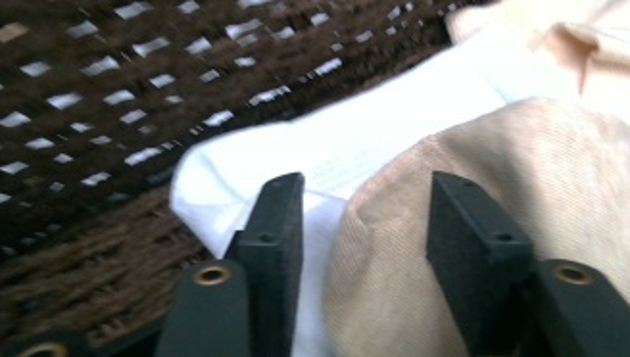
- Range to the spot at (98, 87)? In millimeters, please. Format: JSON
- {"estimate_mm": 123}
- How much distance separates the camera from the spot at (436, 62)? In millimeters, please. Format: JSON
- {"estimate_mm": 173}
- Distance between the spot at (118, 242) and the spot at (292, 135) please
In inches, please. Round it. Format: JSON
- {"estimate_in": 3}
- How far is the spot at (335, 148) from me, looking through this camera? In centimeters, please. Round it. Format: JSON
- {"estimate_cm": 16}
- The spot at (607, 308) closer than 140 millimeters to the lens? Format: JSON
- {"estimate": true}
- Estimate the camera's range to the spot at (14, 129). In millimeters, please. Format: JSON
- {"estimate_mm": 119}
